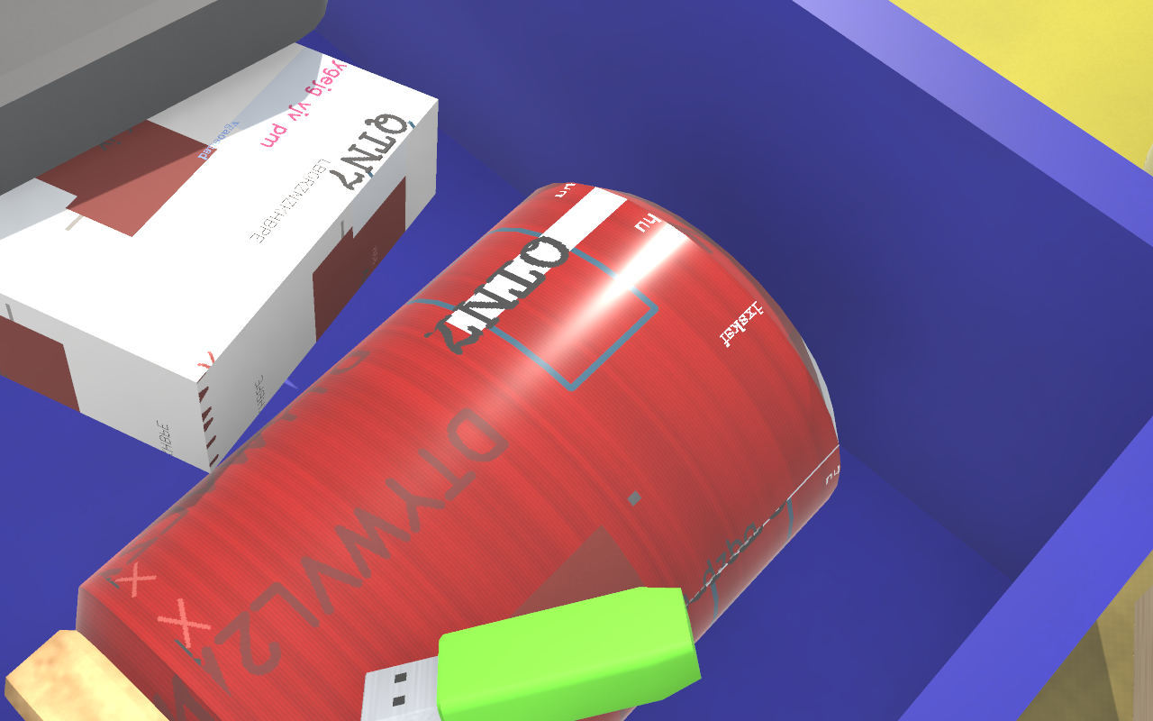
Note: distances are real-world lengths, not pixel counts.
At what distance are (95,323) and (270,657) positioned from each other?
0.064m

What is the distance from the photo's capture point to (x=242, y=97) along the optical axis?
11.49 inches

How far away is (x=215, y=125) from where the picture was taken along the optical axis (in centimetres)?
28.6

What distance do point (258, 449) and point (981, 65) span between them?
0.440 feet

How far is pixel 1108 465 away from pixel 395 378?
127 millimetres

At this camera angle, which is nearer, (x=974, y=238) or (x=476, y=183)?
(x=974, y=238)

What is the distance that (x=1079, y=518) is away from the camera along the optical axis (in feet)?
0.686

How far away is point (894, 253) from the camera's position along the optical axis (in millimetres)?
279

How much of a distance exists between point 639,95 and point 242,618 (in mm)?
131

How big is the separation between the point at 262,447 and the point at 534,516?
5.0 centimetres

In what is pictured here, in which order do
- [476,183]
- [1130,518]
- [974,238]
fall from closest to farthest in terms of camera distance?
1. [1130,518]
2. [974,238]
3. [476,183]

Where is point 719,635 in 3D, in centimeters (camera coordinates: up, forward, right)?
(-5.7, 32.2, 3.0)

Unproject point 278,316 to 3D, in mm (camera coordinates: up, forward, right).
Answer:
(8, 269, -52)

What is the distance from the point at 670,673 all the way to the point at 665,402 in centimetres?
5.5

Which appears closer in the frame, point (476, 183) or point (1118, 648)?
point (1118, 648)

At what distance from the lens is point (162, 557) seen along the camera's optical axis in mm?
248

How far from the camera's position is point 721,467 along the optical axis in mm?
262

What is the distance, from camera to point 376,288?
0.360 m

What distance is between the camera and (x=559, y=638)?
0.224 meters

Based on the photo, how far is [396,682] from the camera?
0.228m

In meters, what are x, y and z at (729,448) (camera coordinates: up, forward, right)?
(-0.015, 0.263, 0.026)

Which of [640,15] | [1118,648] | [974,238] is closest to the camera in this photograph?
[974,238]
